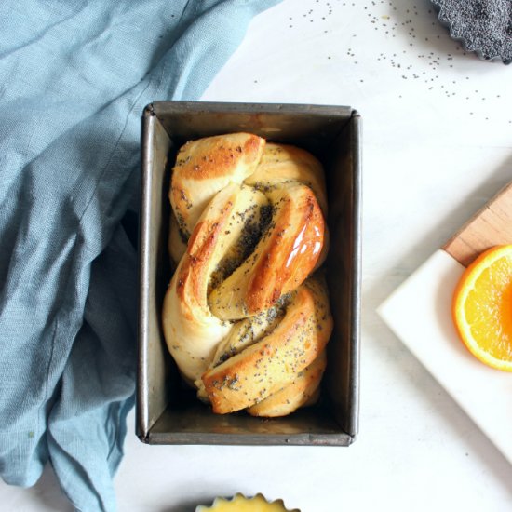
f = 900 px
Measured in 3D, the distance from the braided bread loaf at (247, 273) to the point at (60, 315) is 14 centimeters.
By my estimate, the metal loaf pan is 52 centimeters from the camera.
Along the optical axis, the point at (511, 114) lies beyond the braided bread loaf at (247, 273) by 13 centimeters.
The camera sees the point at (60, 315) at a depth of 57 centimeters.
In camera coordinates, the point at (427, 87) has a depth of 63 centimeters.
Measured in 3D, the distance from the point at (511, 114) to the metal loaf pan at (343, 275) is 21 centimeters.
